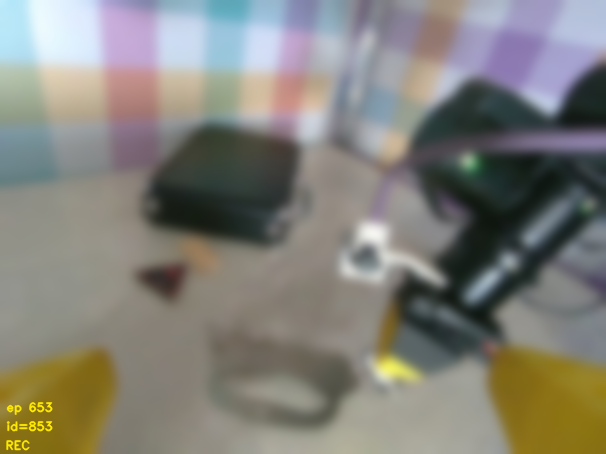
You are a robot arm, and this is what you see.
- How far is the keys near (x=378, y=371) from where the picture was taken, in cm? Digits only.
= 32.0
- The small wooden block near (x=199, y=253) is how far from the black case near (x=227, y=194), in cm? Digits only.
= 9.4
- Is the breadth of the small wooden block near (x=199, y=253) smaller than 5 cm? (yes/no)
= yes
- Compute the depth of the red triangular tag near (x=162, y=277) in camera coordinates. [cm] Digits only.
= 44.0
